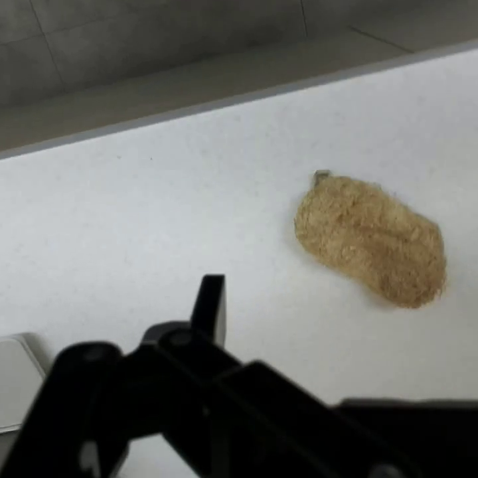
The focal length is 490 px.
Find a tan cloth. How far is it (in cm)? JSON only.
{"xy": [372, 241], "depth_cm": 37.1}
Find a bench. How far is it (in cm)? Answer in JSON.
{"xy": [105, 232], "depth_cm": 39.0}
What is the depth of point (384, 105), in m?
0.338
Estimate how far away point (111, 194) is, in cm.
37.6
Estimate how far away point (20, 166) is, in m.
0.368
